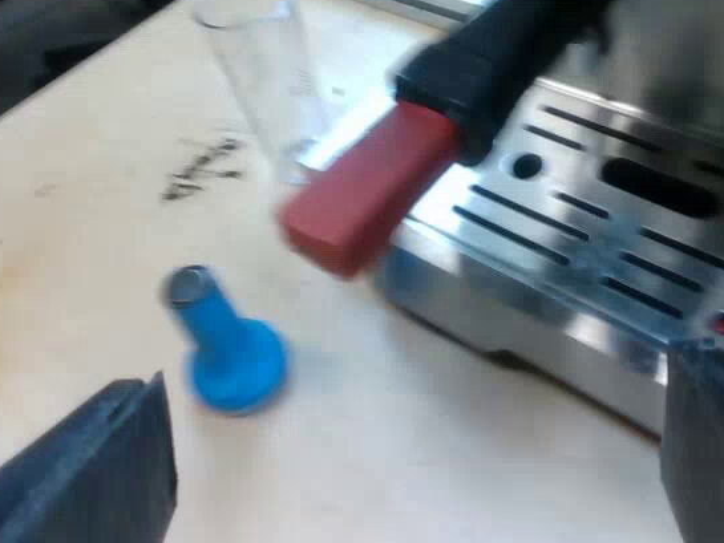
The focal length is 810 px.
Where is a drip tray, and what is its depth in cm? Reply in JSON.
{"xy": [607, 238], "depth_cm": 34.4}
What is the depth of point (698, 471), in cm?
9.7
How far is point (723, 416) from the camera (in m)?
0.091
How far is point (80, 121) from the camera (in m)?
0.568
